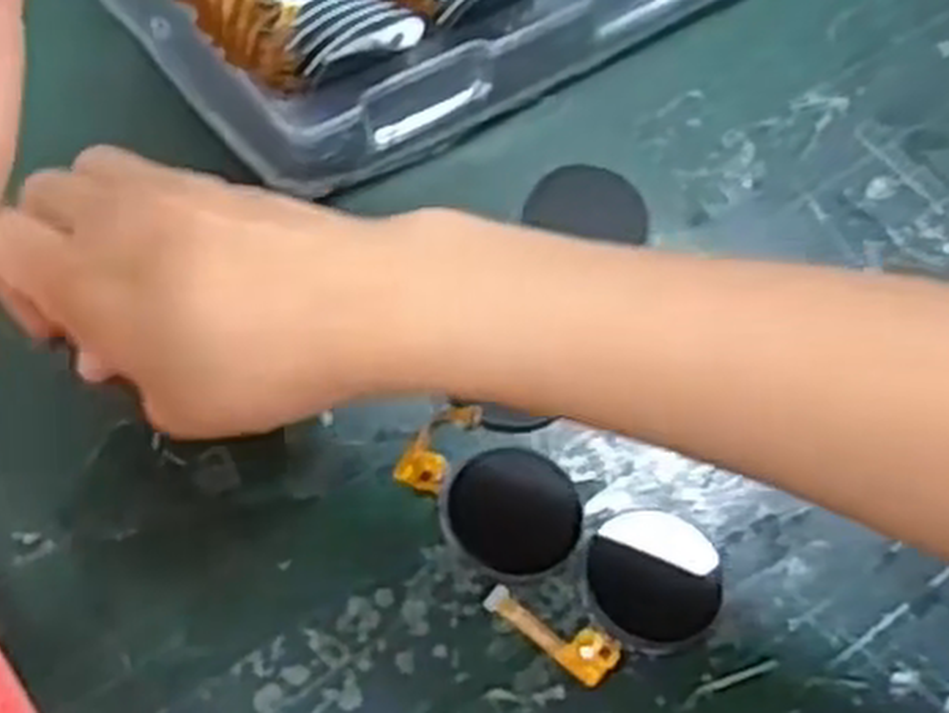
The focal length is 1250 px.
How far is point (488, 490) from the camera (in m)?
0.36
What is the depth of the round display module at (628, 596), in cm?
35.6
